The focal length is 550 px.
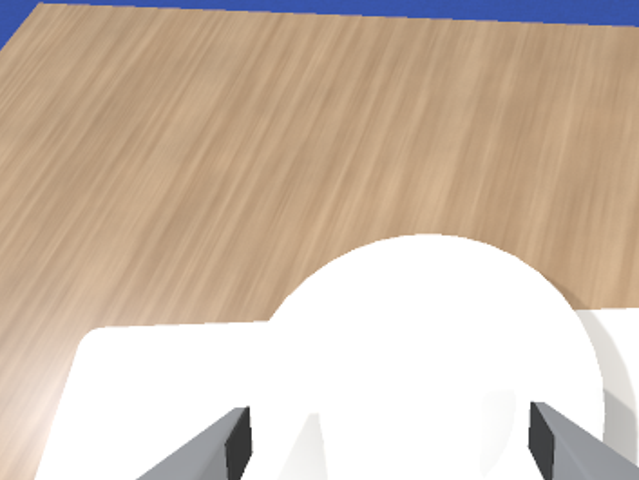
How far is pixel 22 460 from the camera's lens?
11.17 inches

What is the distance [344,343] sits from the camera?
253 millimetres

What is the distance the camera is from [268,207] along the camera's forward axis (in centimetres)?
31.8

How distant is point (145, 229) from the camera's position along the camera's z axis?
33.9cm

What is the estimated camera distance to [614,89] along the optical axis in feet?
0.93

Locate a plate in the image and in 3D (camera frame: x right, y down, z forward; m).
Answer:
[413,413], at (0.040, 0.074, 0.225)

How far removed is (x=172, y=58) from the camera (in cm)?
41.7

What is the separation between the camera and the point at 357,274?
26.0 cm
